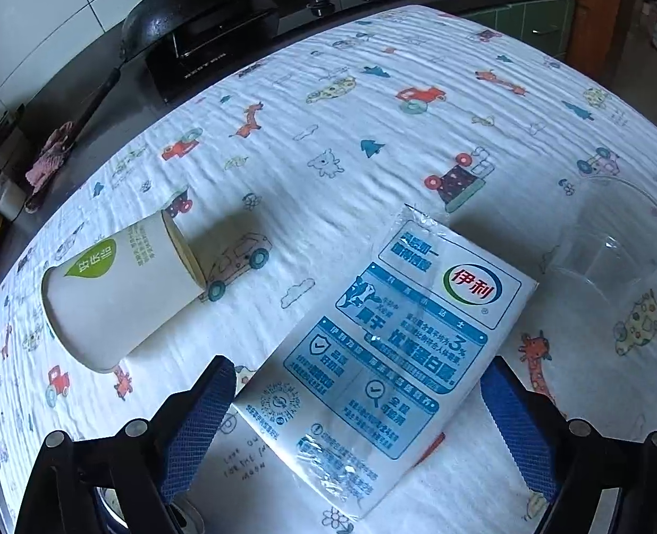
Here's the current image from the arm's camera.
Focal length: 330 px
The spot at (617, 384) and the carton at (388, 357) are 12.3 cm apart.
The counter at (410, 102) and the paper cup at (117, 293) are 23.6 cm apart.
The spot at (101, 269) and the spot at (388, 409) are 14.4 cm apart.
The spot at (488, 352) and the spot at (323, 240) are 11.1 cm apart.
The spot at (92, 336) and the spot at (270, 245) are 11.4 cm apart.
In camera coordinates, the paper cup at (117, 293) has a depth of 13.7 cm.
